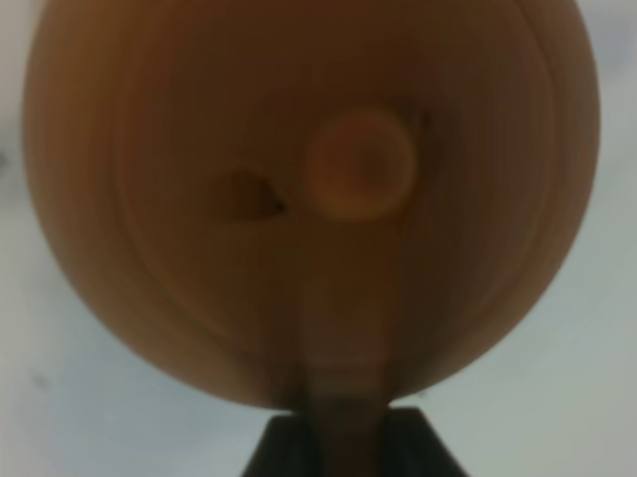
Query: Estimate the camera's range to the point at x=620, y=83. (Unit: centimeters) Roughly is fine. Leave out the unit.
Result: 27
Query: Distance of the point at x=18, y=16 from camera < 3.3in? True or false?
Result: false
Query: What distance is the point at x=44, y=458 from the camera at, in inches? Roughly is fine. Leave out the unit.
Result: 10
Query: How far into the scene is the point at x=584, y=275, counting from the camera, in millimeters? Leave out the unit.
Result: 312
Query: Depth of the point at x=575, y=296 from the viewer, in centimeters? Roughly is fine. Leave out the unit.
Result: 32
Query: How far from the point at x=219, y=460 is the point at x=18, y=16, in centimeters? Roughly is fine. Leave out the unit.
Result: 17
